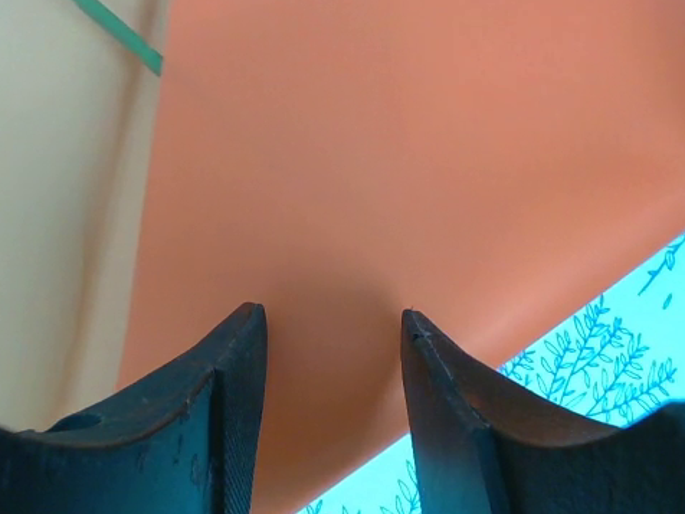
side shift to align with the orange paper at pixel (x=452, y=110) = Right: 0.036 m.
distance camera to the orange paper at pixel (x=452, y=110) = 0.170 m.
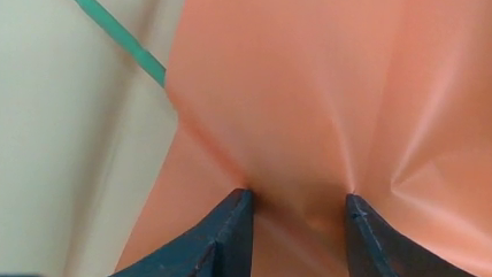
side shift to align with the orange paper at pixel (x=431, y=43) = Right: 0.046 m.
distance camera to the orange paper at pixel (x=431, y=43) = 0.154 m.
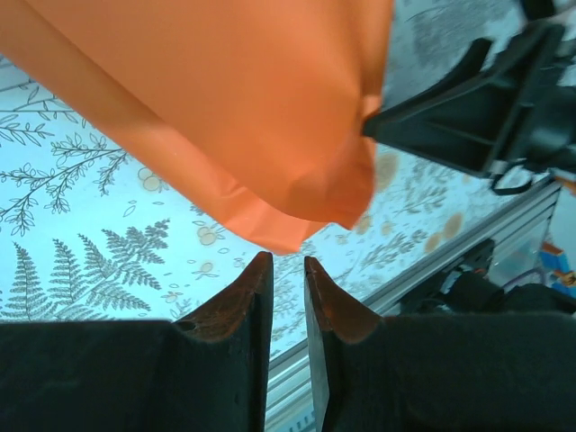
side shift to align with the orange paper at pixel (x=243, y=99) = Left: 0.024 m.
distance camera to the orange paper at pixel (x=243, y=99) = 0.184 m.
